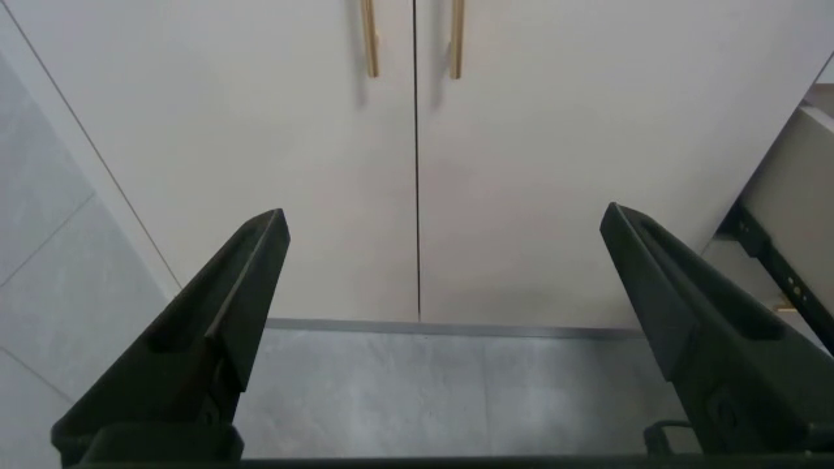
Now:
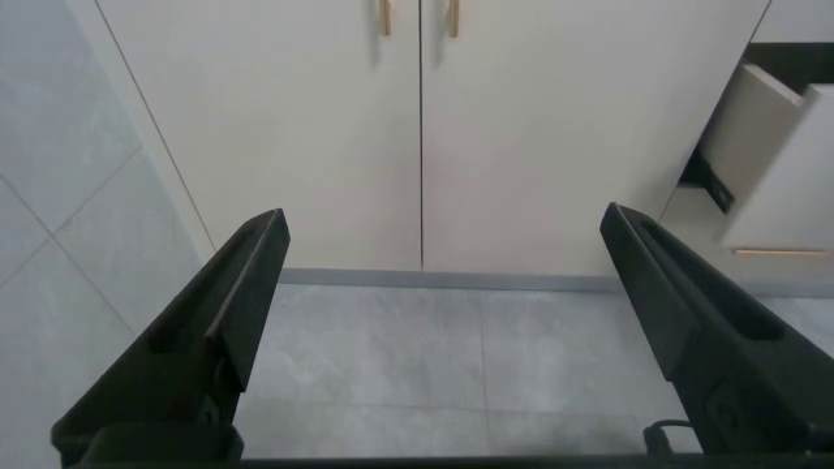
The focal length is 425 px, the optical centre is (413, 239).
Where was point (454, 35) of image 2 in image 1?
[456, 76]
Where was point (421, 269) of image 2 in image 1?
[418, 320]
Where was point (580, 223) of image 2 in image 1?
[598, 276]
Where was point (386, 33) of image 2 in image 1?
[373, 72]
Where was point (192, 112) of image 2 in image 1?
[148, 159]
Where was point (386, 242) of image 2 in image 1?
[378, 294]
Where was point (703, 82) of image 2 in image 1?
[752, 128]
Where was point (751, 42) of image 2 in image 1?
[816, 82]
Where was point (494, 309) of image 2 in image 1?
[499, 359]
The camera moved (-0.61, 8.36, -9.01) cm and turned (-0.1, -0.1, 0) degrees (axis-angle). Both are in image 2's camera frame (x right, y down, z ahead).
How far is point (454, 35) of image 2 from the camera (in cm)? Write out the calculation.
Same point in image 1: (456, 76)
Lens distortion: small
Without the rotation = (456, 76) rotated by (0.1, 0.1, 0) degrees = (457, 75)
Shift in y = 75 − 35 = 40 px
Pixels from centre = 75 − 239 = -164 px
Depth = (focal length × move down − pixels from centre × move ahead) ÷ shift = (425 × 8.36 − (-164) × (-9.01)) ÷ 40 = (3553 − 1477.64) ÷ 40 = 2075.36 ÷ 40 = 51.9 cm
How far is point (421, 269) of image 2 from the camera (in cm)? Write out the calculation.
Same point in image 1: (418, 320)
Lens distortion: small
Without the rotation = (418, 320) rotated by (0.1, 0.1, 0) degrees = (419, 319)
Shift in y = 319 − 269 = 50 px
Pixels from centre = 319 − 239 = 80 px
Depth = (focal length × move down − pixels from centre × move ahead) ÷ shift = (425 × 8.36 − 80 × (-9.01)) ÷ 50 = (3553 − (-720.8)) ÷ 50 = 4273.8 ÷ 50 = 85.5 cm
